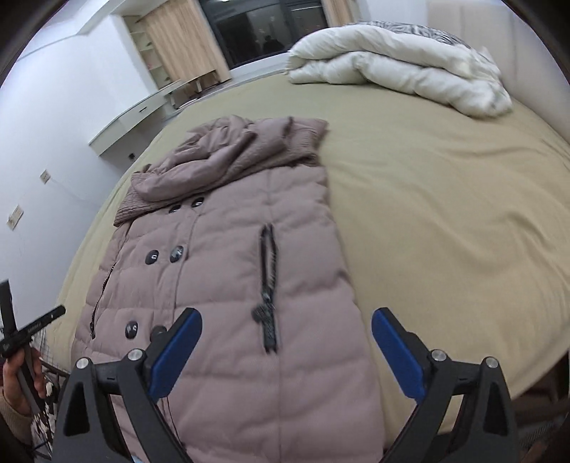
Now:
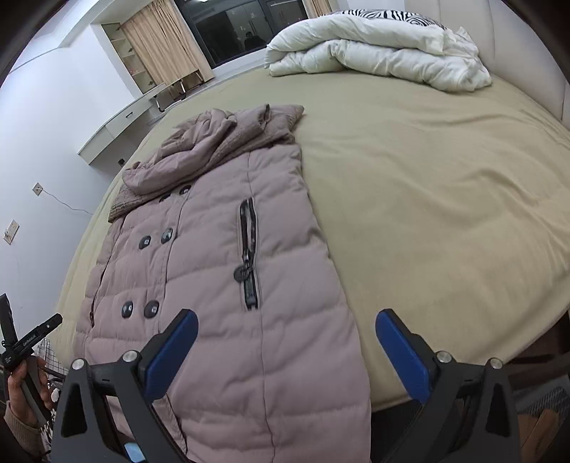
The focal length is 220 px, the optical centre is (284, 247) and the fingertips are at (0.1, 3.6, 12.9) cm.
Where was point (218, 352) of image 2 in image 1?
[233, 394]
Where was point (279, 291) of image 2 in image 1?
[301, 337]
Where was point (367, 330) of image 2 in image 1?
[387, 382]
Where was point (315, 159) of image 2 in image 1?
[342, 187]
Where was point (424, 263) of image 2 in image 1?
[448, 314]
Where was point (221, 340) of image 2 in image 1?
[237, 382]
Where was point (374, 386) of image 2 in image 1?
[388, 435]
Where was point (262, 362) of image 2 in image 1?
[280, 409]
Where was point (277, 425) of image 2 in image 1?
out of view
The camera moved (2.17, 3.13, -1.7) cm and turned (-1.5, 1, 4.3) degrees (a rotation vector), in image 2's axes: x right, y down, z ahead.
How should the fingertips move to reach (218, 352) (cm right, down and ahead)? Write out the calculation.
Same point in image 1: (233, 394)
Lens distortion: too large to triangulate
Depth ~ 17.6 cm
Right of the camera ~ -6.0 cm
Down from the camera ~ 9.5 cm
Offset = (right, down, depth) - fingertips = (-6.0, 9.5, 17.6) - (0.1, 3.6, 12.9) = (-6.1, 5.9, 4.7) cm
Is that point where the fingertips would close? no
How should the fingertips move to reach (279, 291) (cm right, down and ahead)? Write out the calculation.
Same point in image 1: (301, 337)
Lens distortion: too large to triangulate
Depth ~ 19.2 cm
Right of the camera = (x - centre x) * depth / focal length = (279 - 284) * 19.2 / 220 = -0.4 cm
Down from the camera = (y - centre y) * depth / focal length = (291 - 247) * 19.2 / 220 = 3.8 cm
Offset = (right, down, depth) - fingertips = (-0.4, 3.8, 19.2) - (0.1, 3.6, 12.9) = (-0.5, 0.2, 6.3) cm
Is that point where the fingertips would close? no
